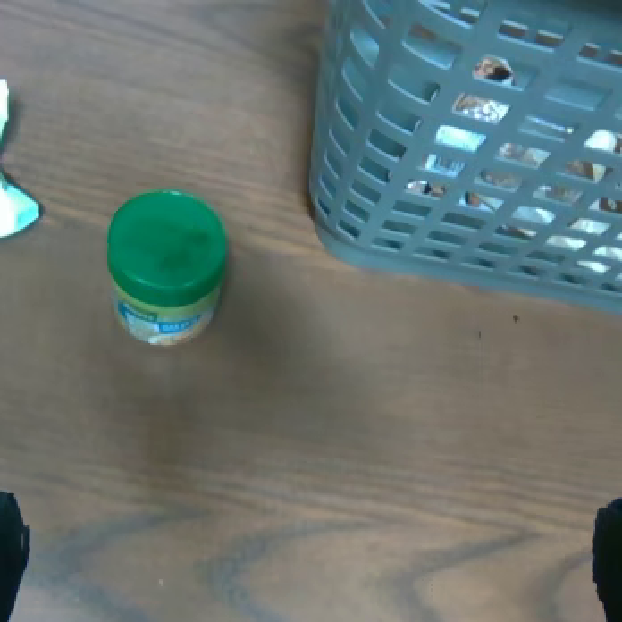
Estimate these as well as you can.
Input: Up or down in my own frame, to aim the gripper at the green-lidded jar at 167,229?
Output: Down
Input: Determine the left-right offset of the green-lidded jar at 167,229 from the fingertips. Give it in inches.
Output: Left: 3.2 inches
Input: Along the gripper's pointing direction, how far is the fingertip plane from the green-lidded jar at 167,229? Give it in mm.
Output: 246 millimeters
